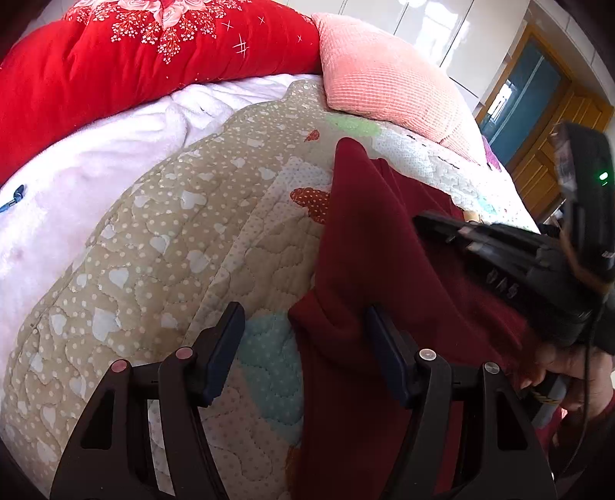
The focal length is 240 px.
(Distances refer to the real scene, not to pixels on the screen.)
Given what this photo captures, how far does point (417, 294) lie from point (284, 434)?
10.1 cm

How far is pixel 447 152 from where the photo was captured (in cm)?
39.1

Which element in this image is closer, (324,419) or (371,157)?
(324,419)

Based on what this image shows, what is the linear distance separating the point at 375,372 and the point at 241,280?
89mm

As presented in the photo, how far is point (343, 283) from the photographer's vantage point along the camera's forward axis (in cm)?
12.3

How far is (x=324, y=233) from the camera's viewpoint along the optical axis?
13.7cm

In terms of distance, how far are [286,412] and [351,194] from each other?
0.421 feet

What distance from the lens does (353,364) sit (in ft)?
0.350

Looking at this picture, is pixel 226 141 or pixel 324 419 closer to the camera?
pixel 324 419

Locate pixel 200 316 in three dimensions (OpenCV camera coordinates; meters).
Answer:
(-0.053, 0.033, 0.111)

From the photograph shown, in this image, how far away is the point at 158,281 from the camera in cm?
11.1

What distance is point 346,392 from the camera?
101mm

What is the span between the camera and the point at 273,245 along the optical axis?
0.152m

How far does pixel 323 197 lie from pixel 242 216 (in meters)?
0.072

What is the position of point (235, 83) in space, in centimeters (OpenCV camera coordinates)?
(-12.5, -30.7, 33.8)

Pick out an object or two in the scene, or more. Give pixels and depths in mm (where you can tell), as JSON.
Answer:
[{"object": "patchwork quilt", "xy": [162, 239], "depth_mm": 124}, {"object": "red floral duvet", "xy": [135, 58]}, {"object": "wooden door", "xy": [546, 127]}, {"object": "white blanket", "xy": [77, 185]}, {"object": "dark red garment", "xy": [369, 246], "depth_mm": 130}, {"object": "pink pillow", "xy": [388, 81], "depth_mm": 284}]

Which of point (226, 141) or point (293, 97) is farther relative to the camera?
point (293, 97)

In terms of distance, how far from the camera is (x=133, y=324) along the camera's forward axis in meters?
0.093
